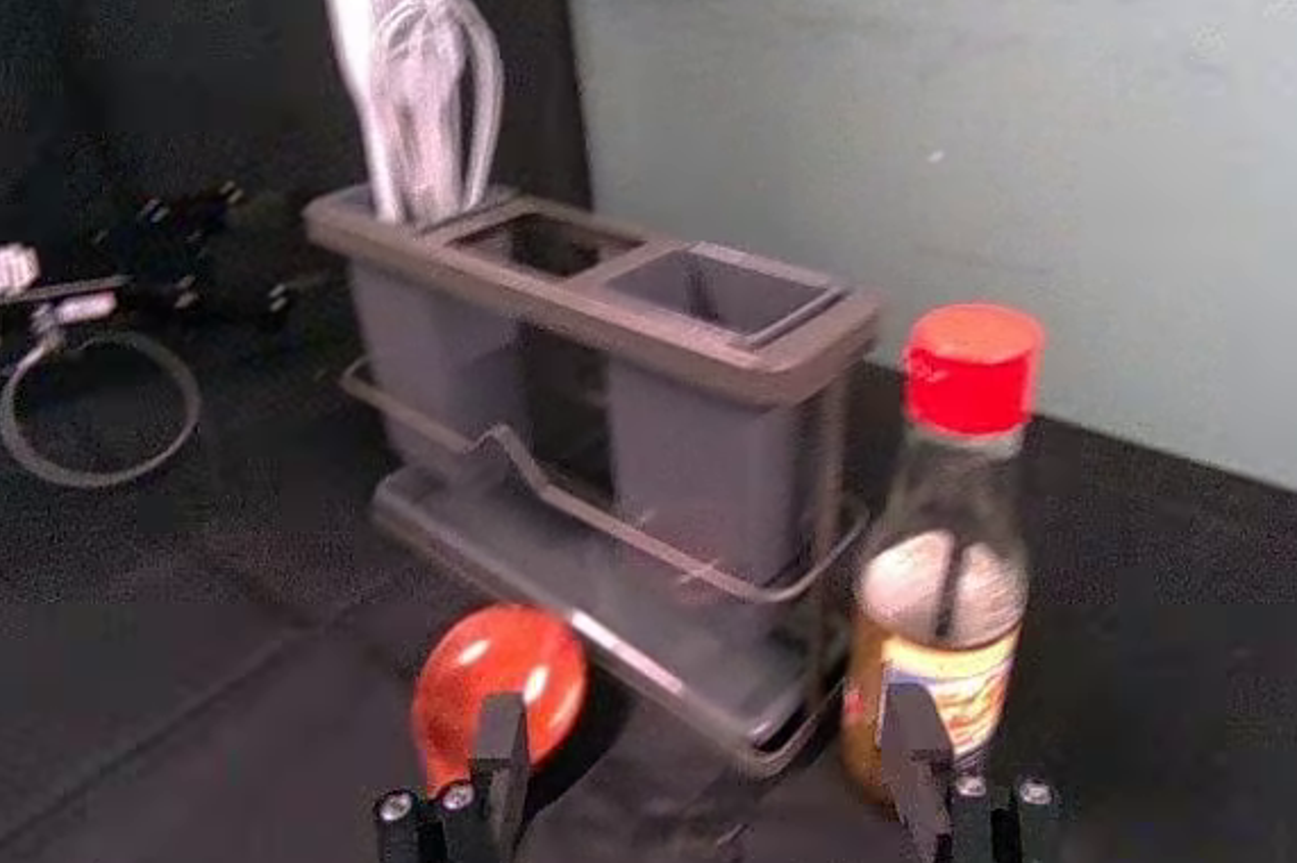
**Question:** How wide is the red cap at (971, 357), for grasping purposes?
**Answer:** 32 millimetres.

